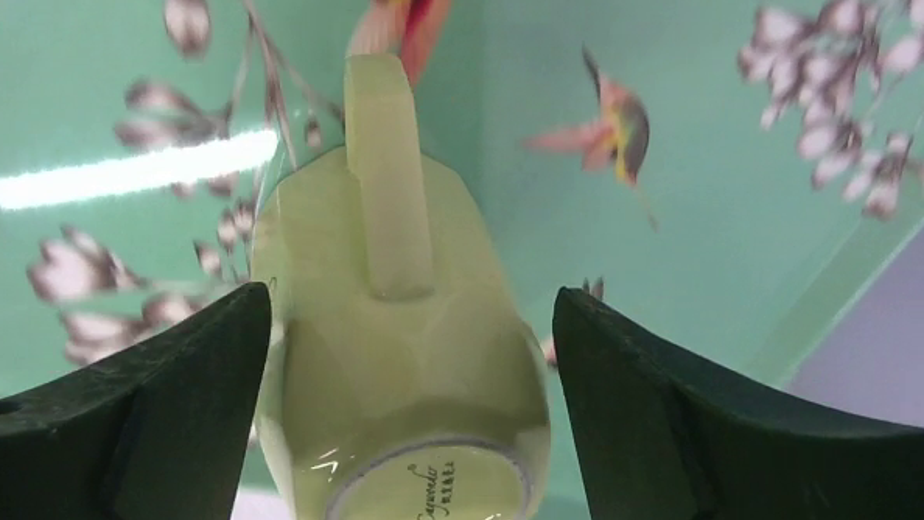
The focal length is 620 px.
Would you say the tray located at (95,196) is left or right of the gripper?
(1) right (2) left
2
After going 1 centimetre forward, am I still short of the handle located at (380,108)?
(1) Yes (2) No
1
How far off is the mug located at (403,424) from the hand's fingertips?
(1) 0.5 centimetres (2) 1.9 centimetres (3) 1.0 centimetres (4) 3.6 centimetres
4
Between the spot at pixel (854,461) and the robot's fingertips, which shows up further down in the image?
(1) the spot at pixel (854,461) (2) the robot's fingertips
1
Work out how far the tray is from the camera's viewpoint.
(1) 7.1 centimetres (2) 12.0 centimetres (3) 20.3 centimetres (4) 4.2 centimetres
3
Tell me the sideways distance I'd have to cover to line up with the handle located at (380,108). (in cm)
Left by 0.7 centimetres
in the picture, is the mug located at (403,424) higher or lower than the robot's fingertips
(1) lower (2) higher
1
